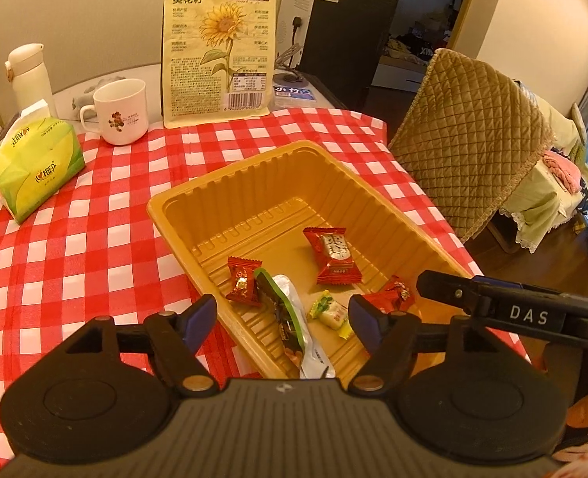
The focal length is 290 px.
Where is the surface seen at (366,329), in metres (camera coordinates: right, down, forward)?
(0.031, 0.039, 0.120)

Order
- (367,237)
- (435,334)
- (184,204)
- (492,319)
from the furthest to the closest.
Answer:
(367,237) → (184,204) → (492,319) → (435,334)

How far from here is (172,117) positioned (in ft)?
1.37

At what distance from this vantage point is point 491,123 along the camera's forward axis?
1.971 ft

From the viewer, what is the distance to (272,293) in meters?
0.24

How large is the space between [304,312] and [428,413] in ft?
0.72

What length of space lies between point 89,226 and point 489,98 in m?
0.90

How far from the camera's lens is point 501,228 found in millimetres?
1608

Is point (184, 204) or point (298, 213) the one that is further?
point (298, 213)

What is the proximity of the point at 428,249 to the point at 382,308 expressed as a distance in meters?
0.08

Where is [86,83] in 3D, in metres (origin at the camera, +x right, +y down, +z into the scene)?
(-0.500, -0.374, 0.497)

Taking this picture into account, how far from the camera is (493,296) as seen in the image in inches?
5.44

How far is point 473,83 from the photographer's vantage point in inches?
23.94

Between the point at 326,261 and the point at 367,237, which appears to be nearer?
the point at 326,261

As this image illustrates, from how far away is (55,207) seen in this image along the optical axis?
0.926 ft

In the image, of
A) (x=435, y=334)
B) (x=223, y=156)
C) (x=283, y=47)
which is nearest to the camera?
(x=435, y=334)

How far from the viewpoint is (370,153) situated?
0.48m

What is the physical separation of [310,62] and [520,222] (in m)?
1.55

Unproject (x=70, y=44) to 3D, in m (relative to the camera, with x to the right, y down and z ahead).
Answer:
(-0.786, -0.681, 0.616)

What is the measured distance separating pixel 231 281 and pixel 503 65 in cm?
220.5

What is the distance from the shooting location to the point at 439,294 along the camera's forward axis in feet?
0.57

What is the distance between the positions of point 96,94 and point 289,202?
13.24 inches

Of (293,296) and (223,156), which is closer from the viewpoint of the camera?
(293,296)
